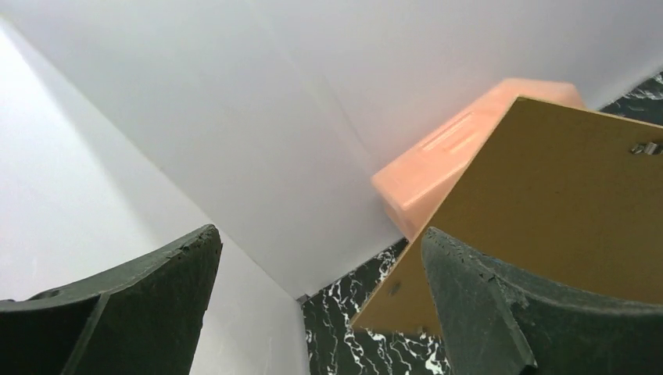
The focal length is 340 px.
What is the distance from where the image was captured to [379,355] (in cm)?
67.7

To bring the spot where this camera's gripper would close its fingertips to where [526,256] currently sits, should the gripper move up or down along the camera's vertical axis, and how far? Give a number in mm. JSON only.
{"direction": "down", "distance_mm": 36}

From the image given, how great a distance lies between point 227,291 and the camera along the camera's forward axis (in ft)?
2.300

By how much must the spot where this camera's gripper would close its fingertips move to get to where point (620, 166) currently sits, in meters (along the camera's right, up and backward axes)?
(0.184, 0.033, -0.056)

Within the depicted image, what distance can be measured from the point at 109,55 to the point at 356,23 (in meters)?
0.505

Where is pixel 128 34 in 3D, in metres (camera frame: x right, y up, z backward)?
(-0.388, 0.308, -0.659)

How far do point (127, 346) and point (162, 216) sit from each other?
645mm

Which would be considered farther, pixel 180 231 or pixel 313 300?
pixel 313 300

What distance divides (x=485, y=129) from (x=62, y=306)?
728mm

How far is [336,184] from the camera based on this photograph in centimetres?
84.7

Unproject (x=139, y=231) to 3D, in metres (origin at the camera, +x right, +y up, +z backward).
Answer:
(-0.320, -0.070, -0.579)

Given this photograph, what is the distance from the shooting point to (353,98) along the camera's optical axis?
77.1cm

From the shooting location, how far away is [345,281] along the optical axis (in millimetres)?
906

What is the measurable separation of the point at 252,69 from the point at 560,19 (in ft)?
2.306

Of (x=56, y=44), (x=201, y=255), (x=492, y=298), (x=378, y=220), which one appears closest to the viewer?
(x=492, y=298)

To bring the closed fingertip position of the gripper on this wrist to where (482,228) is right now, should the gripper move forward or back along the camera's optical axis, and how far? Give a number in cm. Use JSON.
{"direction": "forward", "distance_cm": 10.3}

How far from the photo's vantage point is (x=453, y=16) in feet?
2.396

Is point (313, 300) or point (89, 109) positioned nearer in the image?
point (89, 109)

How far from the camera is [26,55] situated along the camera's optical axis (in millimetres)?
613

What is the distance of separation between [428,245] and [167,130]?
0.731 meters

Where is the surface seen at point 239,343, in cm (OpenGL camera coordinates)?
(-16.1, -28.6, -62.9)

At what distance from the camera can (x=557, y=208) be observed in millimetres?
239

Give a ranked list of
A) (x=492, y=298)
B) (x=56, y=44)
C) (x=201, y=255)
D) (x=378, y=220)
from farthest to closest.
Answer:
(x=378, y=220)
(x=56, y=44)
(x=201, y=255)
(x=492, y=298)

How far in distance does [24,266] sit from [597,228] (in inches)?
22.19

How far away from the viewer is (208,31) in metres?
0.678

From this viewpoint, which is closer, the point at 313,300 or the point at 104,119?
the point at 104,119

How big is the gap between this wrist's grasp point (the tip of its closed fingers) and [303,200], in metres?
0.704
